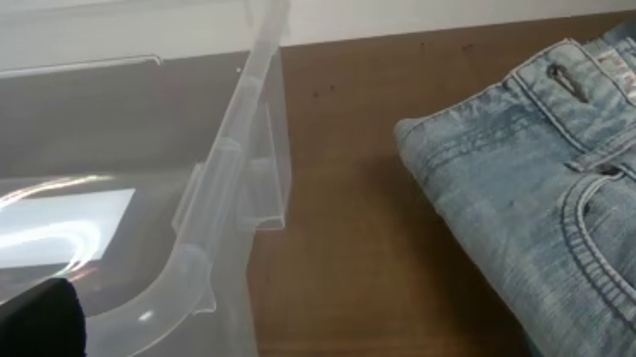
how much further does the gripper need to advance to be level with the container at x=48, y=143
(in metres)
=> 0.299 m along the approach axis.
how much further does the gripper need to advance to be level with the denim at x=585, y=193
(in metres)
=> 0.125 m along the approach axis.
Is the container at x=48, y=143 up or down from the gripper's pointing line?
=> The gripper should go down.
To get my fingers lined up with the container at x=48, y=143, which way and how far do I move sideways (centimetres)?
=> Something like 22.9 cm left.
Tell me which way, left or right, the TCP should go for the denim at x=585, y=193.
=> Right, that's it.
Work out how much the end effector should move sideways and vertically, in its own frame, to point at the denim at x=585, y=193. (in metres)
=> It's 0.099 m right and 0.059 m down in the gripper's frame.
